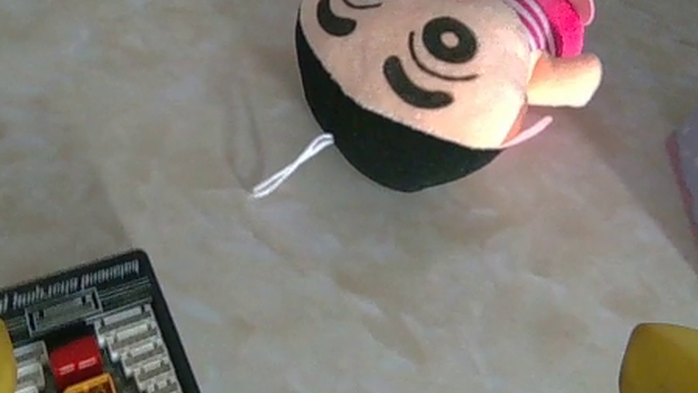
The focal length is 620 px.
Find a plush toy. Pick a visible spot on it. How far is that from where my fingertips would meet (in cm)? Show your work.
Where the fingertips would meet: at (317, 352), depth ≈ 9.4 cm
Plush toy: at (432, 61), depth ≈ 24.7 cm
Ahead = object depth − fingertip depth = 24.7 − 9.4 = 15.3 cm
Right of the fingertips ≈ 4.8 cm
Down from the fingertips ≈ -6.1 cm
Total distance = √(ahead² + right² + down²) = √(15.3² + 4.8² + (-6.1)²) = 17.2 cm
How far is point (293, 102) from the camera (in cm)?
33.4
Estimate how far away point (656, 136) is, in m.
0.378
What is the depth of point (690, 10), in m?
0.499
